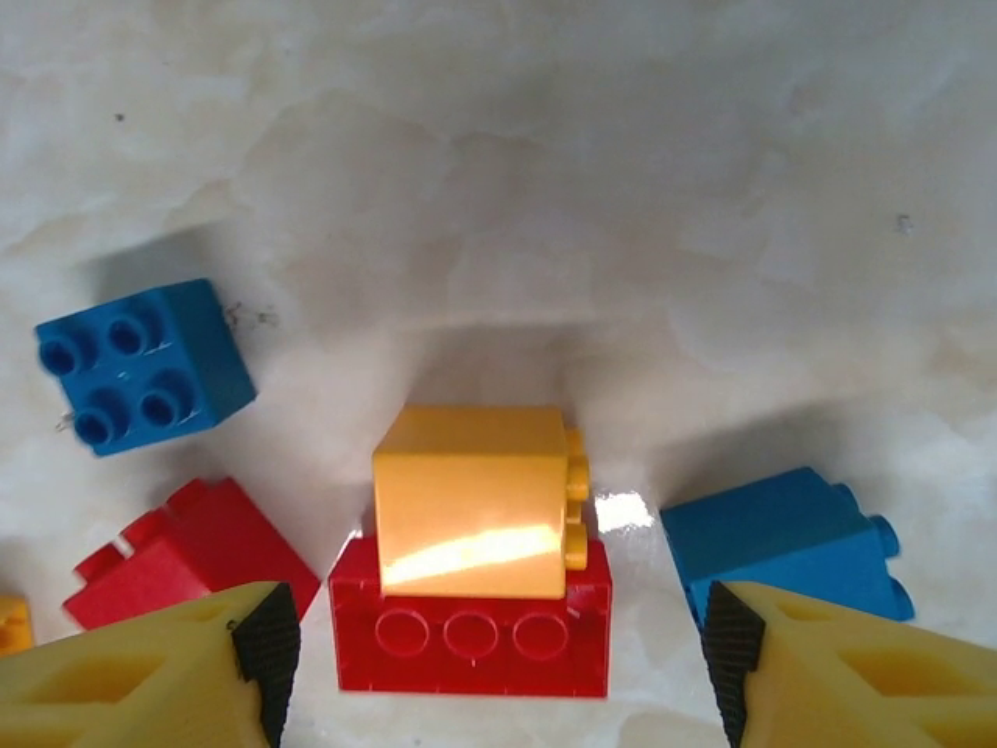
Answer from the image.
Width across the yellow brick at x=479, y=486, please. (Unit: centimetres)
Roughly 4.3cm.
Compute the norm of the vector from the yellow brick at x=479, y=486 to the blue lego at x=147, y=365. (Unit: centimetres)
They're about 7.5cm apart.
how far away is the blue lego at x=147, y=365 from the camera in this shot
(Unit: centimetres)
It's roughly 12.9cm from the lens.
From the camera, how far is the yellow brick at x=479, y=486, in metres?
Close to 0.120m.
